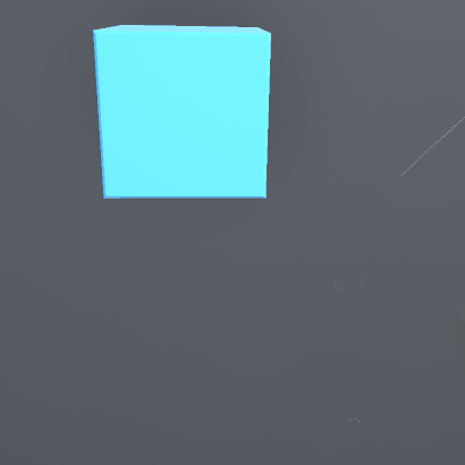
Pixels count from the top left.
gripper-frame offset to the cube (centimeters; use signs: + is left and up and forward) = 1.2, 1.1, 7.9
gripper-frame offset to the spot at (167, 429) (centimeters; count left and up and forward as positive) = 3.2, -16.5, 10.1
